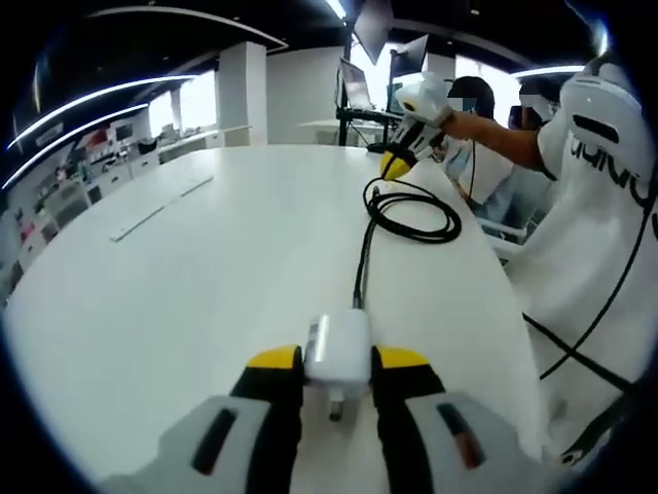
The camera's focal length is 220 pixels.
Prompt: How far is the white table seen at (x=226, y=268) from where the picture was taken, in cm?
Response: 20.4 centimetres

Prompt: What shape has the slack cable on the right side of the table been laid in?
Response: A round, looped coil

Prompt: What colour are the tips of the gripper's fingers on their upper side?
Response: Yellow

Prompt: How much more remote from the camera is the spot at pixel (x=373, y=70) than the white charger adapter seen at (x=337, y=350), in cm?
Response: 335.3 centimetres

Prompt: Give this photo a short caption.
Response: Gripper holding a cabled device on a table

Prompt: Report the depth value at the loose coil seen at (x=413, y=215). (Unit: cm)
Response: 30.7 centimetres

